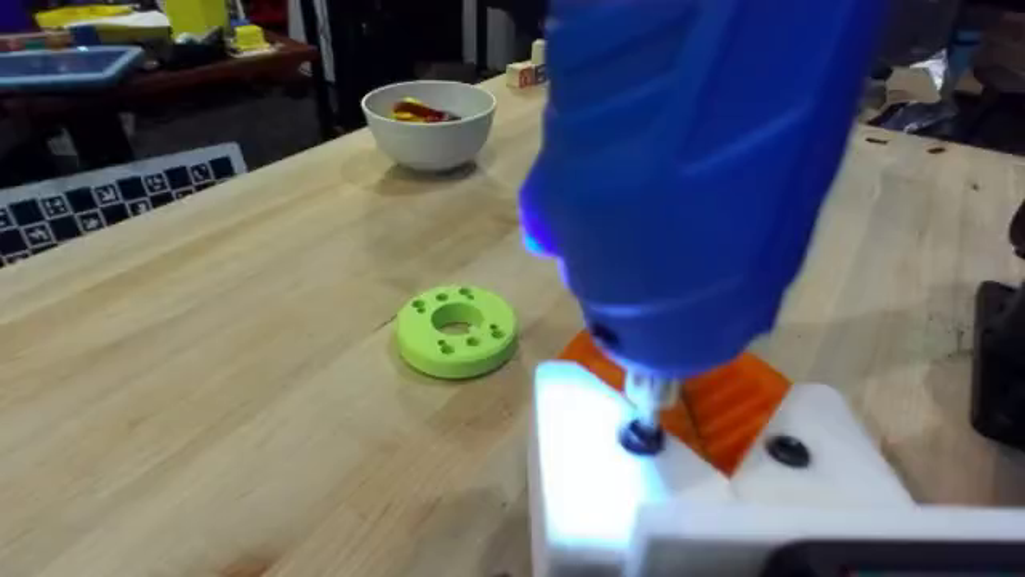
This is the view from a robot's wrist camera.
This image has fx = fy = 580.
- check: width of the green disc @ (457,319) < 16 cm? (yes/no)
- yes
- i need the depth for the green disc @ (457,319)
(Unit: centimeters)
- ~44.7 cm
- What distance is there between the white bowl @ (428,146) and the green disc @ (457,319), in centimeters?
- ~25.2 cm
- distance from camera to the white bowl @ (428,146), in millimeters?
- ~621 mm
